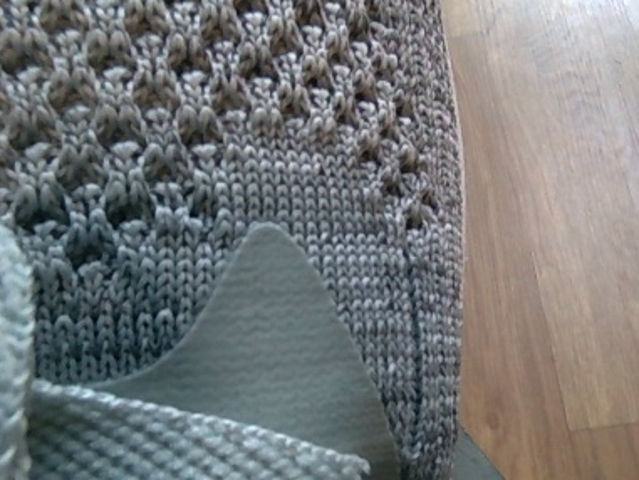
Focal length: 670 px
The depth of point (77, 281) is 7.4 cm.
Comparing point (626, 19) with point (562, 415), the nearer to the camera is point (562, 415).
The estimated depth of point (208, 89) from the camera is 8.1 cm.
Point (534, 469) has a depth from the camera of 46.3 cm.
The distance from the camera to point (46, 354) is 7.2 cm.
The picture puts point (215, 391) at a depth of 7.1 cm.
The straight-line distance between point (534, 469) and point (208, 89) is 45.5 cm.
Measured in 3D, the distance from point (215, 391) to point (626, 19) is 68.3 cm.
